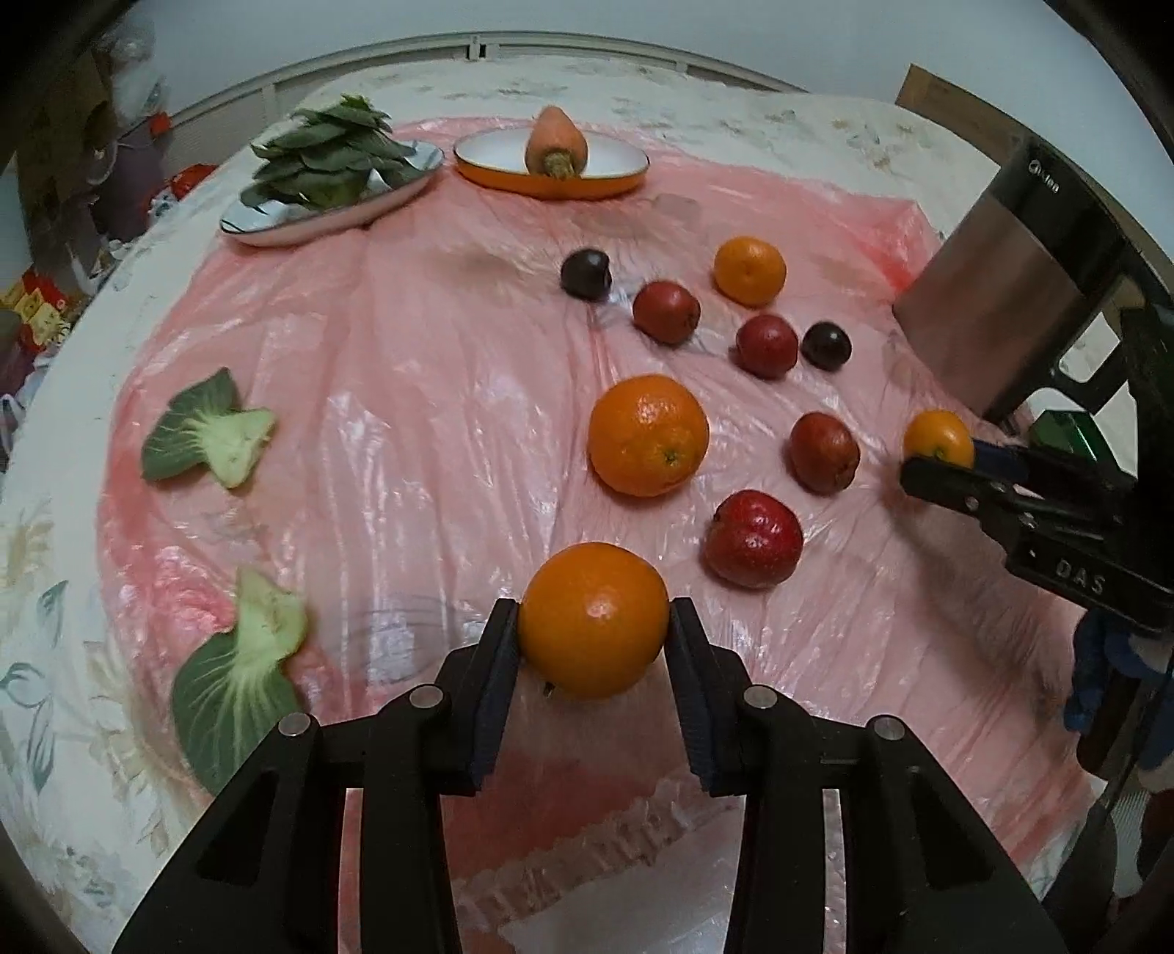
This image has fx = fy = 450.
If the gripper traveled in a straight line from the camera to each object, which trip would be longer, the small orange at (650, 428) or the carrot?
the carrot
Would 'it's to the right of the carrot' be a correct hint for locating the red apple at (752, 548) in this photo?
yes
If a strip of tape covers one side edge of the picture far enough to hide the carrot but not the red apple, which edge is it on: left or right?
left
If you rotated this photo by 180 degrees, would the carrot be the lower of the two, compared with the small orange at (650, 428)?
yes
